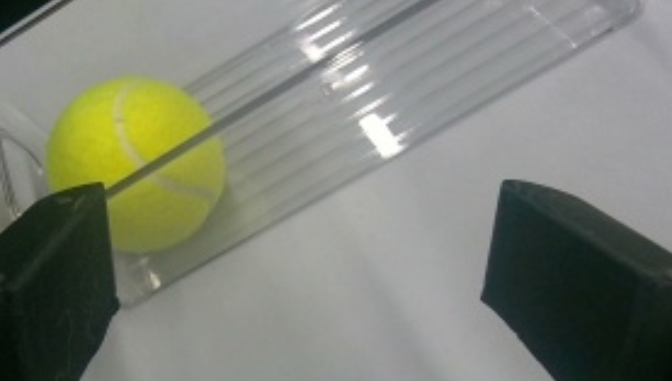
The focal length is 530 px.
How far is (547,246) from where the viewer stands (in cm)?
9.1

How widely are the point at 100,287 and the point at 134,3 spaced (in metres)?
0.256

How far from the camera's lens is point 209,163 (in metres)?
0.186

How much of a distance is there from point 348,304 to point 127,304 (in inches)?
3.75

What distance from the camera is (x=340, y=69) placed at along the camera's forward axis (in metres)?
0.251

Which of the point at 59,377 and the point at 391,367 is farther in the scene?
the point at 391,367

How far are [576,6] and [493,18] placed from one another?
0.032 metres

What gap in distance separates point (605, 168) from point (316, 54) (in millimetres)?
132

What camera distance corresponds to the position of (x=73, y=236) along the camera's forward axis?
80 mm

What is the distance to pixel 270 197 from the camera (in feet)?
0.743

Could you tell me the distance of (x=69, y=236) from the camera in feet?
0.255

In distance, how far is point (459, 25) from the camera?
0.249 m

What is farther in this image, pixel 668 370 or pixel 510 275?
pixel 510 275

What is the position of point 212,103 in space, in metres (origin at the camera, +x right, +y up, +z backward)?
(-0.061, 0.043, -0.257)

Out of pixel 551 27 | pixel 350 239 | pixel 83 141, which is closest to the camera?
pixel 83 141

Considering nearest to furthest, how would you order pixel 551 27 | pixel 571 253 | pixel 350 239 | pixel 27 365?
pixel 27 365 → pixel 571 253 → pixel 350 239 → pixel 551 27

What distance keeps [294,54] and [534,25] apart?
10.6 cm

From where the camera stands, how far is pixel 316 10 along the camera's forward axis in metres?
0.272

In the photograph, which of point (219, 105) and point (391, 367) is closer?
point (391, 367)

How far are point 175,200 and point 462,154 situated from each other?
0.114m

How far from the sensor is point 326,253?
8.29 inches

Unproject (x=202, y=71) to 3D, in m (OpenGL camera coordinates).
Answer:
(-0.069, 0.061, -0.269)

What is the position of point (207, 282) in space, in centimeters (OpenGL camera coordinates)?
(-5.4, -3.9, -21.4)
